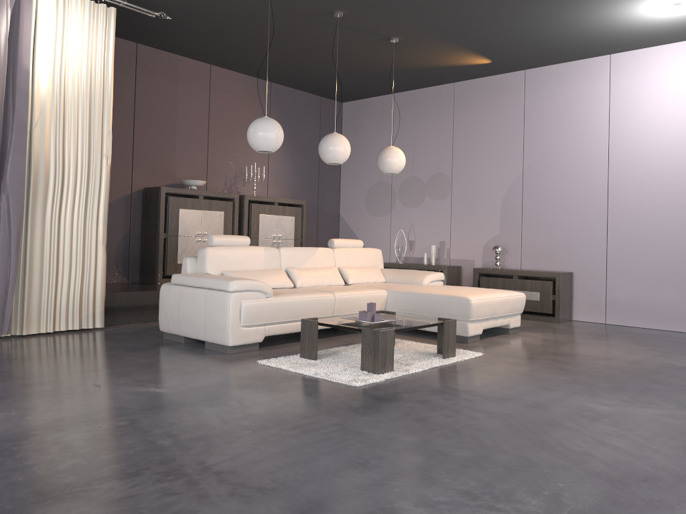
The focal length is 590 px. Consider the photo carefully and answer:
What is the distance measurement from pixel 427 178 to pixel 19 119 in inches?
202

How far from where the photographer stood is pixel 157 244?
6.49 metres

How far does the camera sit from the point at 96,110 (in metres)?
5.15

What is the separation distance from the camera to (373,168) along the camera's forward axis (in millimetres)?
8812

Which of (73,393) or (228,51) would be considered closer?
(73,393)

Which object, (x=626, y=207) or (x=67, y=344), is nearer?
(x=67, y=344)

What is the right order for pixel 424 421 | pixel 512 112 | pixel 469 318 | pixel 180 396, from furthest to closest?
pixel 512 112 → pixel 469 318 → pixel 180 396 → pixel 424 421

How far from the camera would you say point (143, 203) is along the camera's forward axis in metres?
6.71

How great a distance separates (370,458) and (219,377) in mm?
1497

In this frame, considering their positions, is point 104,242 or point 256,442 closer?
point 256,442

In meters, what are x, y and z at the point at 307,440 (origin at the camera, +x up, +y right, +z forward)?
(-0.88, -0.15, 2.45)

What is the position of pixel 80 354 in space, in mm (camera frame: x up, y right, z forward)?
(-873, -1811, 4087)

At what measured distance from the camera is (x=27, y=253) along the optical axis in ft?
15.5

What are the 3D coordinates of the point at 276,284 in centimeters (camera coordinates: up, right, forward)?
(-49, -58, 514)

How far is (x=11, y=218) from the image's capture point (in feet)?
14.8

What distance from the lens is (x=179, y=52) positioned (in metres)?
6.98

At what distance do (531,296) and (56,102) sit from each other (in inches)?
203

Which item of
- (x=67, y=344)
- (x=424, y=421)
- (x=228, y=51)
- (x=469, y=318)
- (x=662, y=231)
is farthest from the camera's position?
(x=228, y=51)

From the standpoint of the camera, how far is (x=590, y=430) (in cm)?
271

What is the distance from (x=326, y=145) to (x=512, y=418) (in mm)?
3257

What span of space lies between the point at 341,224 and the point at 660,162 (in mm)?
4526

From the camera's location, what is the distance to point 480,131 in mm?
7656

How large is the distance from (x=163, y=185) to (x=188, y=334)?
9.54ft
